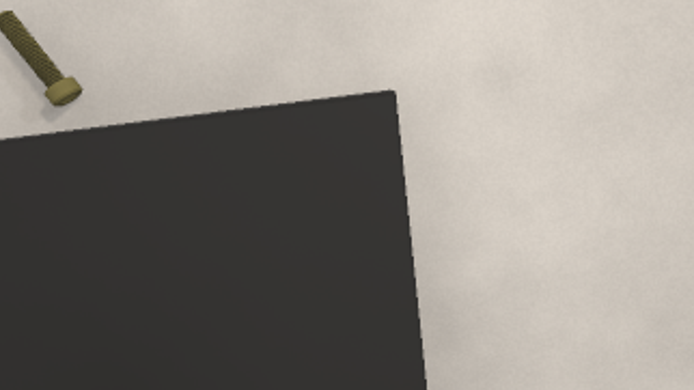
The actual distance between the bolt at column 39, row 61 and the box at column 199, row 311 is close to 69 millimeters.
distance from point column 100, row 220 to point column 410, row 296 is roughly 69 millimeters
The distance between the lens and the box at column 199, row 311 is 123 millimeters.
The bolt at column 39, row 61 is at a depth of 131 millimeters.
The segment joining point column 139, row 319 and point column 26, row 141 has a length of 44 millimeters.
Along the camera's viewing axis, point column 486, row 350 is 148 millimeters out.
In camera coordinates, point column 414, row 339 has a depth of 123 millimeters.
